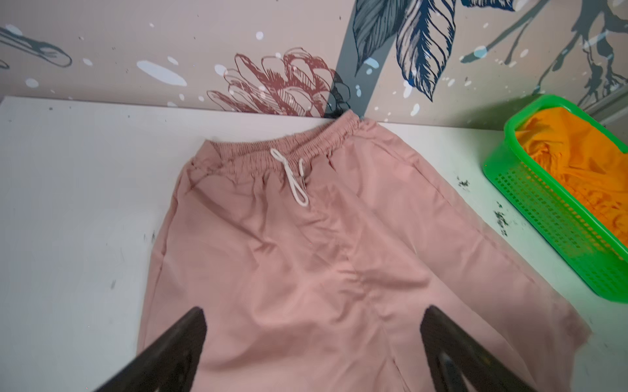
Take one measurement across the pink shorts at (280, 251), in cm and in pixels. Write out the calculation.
Actual size: about 57.9 cm
Edges: (152, 252), (514, 251)
Size in pixels = sqrt((514 - 152)^2 + (252 - 251)^2) = 362 px
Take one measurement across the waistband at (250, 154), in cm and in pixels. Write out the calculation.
Actual size: about 28.6 cm
Edges: (195, 166), (353, 133)
Size in pixels = sqrt((353 - 195)^2 + (166 - 133)^2) = 161 px
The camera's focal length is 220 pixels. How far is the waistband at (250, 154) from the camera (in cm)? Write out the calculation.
Depth = focal length * actual size / size in pixels = 220 * 28.6 / 161 = 39.1 cm
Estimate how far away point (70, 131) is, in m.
0.328
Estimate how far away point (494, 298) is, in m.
0.352
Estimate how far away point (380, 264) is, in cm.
33.5
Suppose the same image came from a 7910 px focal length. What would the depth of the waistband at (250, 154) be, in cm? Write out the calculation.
Depth = focal length * actual size / size in pixels = 7910 * 28.6 / 161 = 1405.1 cm
